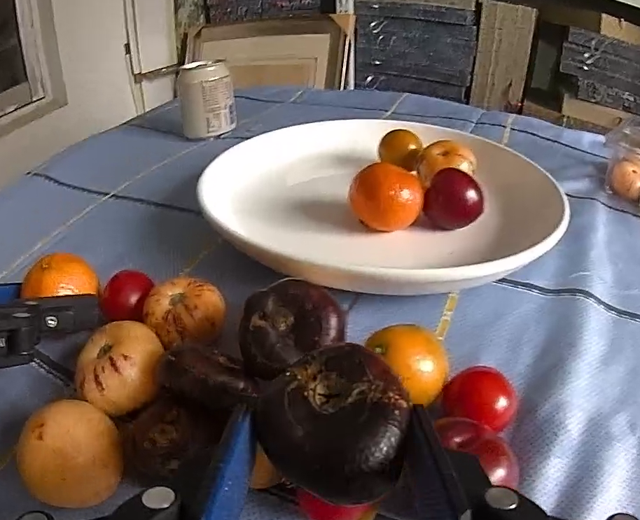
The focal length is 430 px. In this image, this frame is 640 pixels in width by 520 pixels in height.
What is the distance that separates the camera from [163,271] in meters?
0.266

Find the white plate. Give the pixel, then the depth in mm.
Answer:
(279, 214), 304 mm

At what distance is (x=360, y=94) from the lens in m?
0.620

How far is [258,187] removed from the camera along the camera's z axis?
1.085 feet

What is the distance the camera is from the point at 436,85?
4.171ft

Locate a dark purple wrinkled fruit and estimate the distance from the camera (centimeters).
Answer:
(335, 420), 10.4 centimeters

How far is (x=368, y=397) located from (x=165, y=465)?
83 mm

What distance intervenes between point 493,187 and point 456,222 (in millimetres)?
85

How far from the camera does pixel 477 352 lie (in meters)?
0.199

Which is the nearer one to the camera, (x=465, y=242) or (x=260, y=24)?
(x=465, y=242)

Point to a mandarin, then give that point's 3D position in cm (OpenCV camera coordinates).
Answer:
[385,197], at (3.9, -3.8, 25.6)

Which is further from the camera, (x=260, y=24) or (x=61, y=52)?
(x=260, y=24)

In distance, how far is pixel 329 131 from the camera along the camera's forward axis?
0.391 m

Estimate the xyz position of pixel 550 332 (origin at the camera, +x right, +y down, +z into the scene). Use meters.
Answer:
(0.124, 0.036, 0.206)

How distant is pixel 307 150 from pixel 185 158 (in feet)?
0.461

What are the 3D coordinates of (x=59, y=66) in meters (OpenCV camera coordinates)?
(-0.843, -0.659, 1.121)

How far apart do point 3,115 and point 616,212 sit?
1.544m

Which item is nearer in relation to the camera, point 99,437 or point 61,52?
point 99,437

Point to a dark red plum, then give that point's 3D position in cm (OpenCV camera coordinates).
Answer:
(451,198), at (8.3, -4.0, 26.2)

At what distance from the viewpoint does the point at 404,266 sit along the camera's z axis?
0.806ft

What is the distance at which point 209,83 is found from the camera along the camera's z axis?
1.465 feet
